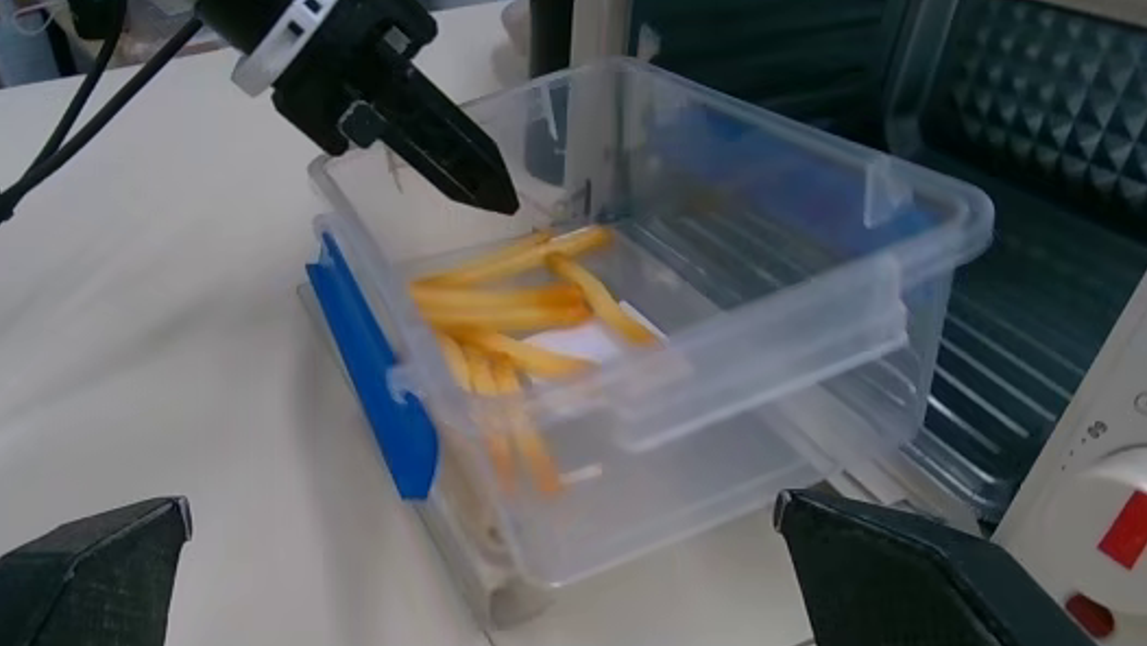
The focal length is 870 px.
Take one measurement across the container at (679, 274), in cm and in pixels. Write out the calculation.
Actual size ≈ 17.7 cm
Endpoints: (368, 413), (920, 167)
Size in the image = √((920 − 368)² + (413 − 167)²) = 604 px
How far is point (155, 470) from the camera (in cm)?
33.9
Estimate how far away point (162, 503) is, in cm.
9.2
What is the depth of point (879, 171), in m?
0.252
